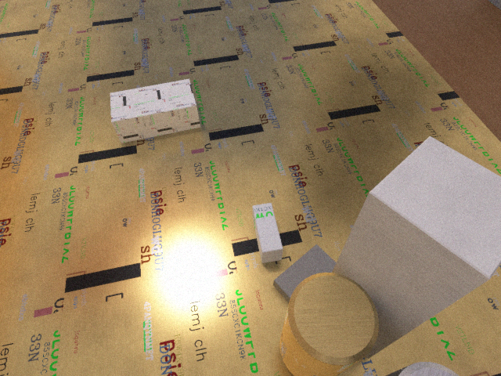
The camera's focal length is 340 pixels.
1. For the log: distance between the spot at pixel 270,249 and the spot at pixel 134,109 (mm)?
293
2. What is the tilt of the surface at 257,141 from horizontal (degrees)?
0
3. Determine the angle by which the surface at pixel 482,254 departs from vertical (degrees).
90
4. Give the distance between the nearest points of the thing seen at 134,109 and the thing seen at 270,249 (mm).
186
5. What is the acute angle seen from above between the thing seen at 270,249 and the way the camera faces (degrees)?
8
